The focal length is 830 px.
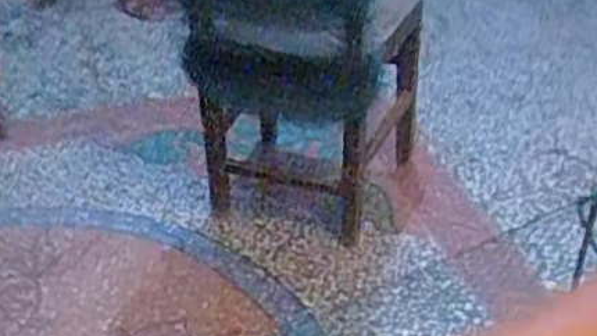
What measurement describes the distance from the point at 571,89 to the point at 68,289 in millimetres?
1627

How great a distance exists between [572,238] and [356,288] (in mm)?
582

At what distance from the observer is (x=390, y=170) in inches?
82.93

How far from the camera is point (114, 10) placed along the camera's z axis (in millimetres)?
2628

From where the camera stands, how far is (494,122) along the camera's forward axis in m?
2.381

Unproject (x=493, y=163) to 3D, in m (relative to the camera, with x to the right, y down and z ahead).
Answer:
(0.513, -0.013, 2.190)

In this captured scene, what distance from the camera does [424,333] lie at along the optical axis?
1.658 meters

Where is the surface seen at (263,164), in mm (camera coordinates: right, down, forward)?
(-80, -8, 1882)

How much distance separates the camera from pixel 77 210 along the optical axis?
6.136ft

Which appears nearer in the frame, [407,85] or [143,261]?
[143,261]

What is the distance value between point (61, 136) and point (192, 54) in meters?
0.488

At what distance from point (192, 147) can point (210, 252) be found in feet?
1.291

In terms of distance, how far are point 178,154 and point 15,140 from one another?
15.75 inches

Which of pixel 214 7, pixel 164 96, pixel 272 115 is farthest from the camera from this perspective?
pixel 164 96

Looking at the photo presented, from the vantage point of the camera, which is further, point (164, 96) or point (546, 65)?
point (546, 65)

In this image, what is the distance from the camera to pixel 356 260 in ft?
5.995

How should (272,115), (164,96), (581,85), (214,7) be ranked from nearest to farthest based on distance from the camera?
1. (214,7)
2. (272,115)
3. (164,96)
4. (581,85)

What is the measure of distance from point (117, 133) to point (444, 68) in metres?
0.997

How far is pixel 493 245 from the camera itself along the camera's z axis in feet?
5.983

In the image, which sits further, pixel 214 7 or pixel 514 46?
pixel 514 46

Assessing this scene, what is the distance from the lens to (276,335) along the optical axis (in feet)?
5.351

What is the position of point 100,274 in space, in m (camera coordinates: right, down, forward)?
(-0.413, 0.222, 1.736)

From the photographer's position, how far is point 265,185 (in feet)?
6.038
